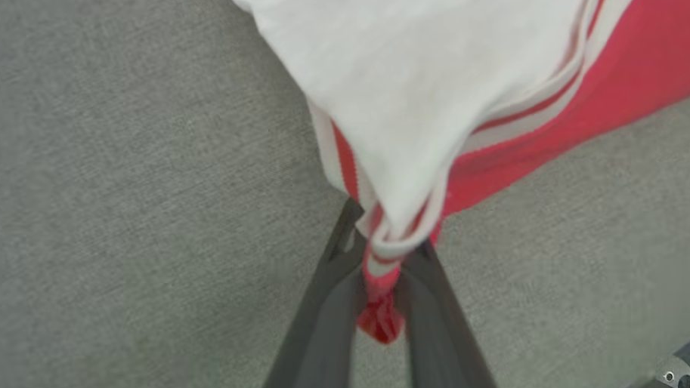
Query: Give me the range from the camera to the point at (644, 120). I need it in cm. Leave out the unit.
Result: 16.1
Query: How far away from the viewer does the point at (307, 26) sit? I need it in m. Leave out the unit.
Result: 0.127
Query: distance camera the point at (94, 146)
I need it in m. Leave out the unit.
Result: 0.143
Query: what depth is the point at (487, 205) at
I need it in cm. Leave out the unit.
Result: 15.5
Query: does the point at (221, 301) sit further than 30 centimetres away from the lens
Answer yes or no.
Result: no
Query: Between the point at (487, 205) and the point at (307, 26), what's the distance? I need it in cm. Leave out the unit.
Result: 10.1
